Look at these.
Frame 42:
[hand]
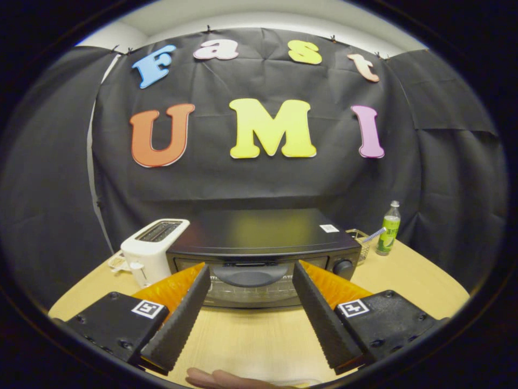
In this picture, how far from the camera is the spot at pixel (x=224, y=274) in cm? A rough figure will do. About 22cm.
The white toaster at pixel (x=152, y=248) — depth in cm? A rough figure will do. About 29cm.
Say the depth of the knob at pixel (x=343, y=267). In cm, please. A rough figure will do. About 24cm.
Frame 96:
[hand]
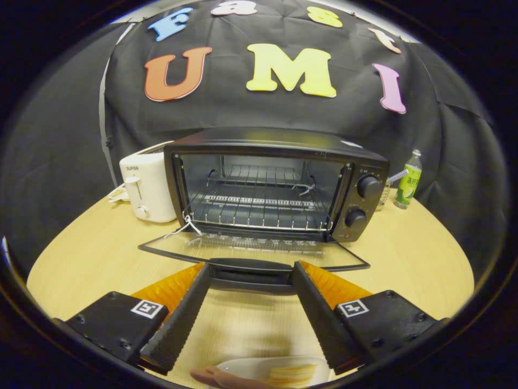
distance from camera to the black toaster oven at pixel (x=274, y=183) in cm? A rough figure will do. About 44cm.
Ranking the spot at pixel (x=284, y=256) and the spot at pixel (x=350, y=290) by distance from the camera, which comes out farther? The spot at pixel (x=284, y=256).
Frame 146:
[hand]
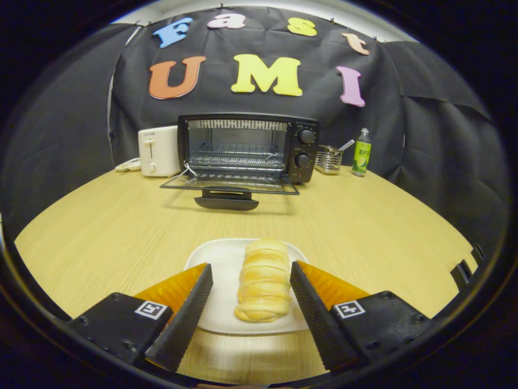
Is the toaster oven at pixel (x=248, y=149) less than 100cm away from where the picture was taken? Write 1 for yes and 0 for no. 1
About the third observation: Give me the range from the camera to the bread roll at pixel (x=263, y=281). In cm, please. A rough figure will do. About 14cm.
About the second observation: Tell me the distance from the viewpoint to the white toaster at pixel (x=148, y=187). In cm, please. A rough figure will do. About 29cm.
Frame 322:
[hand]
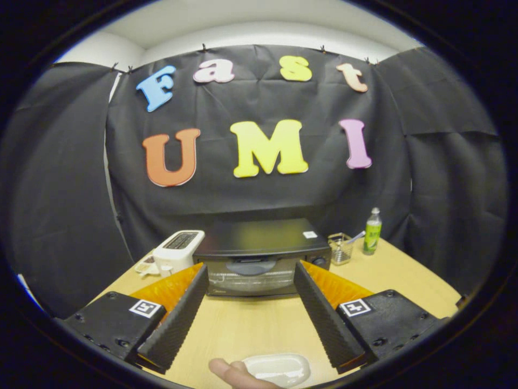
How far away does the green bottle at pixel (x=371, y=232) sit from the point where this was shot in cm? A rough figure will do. About 54cm.
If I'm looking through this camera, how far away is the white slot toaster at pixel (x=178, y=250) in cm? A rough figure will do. About 43cm.
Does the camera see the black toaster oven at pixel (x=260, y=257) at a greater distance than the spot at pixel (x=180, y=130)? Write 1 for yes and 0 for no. 0
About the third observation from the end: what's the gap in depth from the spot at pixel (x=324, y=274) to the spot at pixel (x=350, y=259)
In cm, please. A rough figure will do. About 15cm.
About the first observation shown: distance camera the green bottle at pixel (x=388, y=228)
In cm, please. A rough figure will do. About 44cm.
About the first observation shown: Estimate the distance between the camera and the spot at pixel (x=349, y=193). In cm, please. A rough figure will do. About 69cm.
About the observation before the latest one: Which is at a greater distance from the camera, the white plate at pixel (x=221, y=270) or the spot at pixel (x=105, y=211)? The spot at pixel (x=105, y=211).
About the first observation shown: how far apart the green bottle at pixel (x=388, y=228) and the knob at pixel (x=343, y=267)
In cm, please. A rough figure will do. About 34cm.
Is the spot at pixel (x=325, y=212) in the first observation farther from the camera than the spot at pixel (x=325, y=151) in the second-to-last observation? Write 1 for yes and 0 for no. 1
